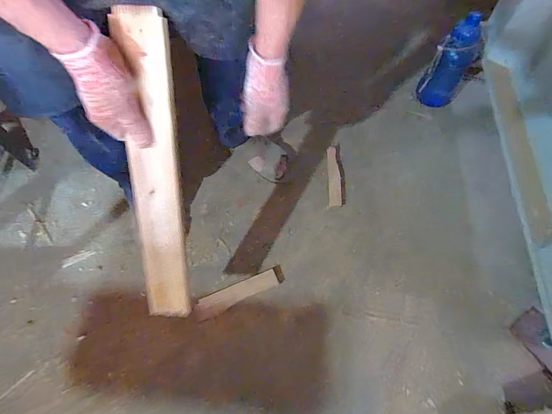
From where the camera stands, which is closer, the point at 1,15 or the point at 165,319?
the point at 1,15

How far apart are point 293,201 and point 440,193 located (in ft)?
1.324

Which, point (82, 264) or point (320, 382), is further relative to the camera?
point (82, 264)

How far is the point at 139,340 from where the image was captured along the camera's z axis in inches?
27.19

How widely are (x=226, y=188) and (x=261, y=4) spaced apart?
0.482 metres

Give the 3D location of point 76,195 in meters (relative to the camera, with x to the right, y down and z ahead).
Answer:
(-0.521, -0.029, 0.829)

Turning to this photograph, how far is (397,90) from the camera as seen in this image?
3.350 feet

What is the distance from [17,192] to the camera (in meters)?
0.834

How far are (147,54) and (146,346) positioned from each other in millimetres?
580

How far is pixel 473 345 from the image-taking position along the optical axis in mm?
685

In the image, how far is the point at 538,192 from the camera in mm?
689

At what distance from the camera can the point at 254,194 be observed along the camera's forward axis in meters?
0.840

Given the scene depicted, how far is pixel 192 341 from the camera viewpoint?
0.688 metres

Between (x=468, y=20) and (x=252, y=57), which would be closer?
(x=252, y=57)

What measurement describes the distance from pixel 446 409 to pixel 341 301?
280mm

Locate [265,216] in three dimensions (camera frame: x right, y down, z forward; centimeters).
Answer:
(-2.7, 2.4, 81.6)

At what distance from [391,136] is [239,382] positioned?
79.9 centimetres

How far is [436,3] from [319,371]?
1.509m

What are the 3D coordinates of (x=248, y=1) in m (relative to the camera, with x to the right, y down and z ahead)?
(-0.039, -0.295, 0.458)

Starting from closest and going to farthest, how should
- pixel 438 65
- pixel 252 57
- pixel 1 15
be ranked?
pixel 1 15
pixel 252 57
pixel 438 65

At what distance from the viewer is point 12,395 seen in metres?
0.634

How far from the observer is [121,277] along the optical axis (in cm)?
73.9

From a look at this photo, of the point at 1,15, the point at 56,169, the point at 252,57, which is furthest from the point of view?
the point at 56,169
